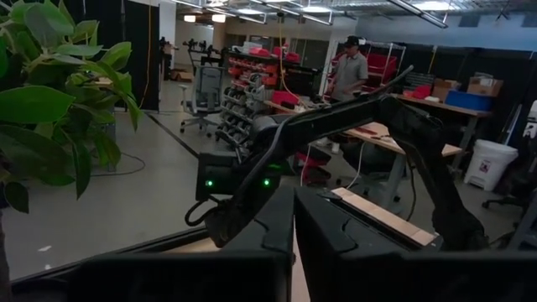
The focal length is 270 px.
### For alignment with the green leaf seen at (32, 104), is a left correction of the hand required?
Yes.

### What's the approach distance from the fingertips to the green leaf seen at (32, 104) in centimetres? Reply in plain English.
7.3 cm forward.

### I'd like to know the vertical offset, gripper frame, from my fingers' line to the green leaf seen at (32, 104). (in centimetres) Reply in plain English.
Around 2.6 cm up, I think.

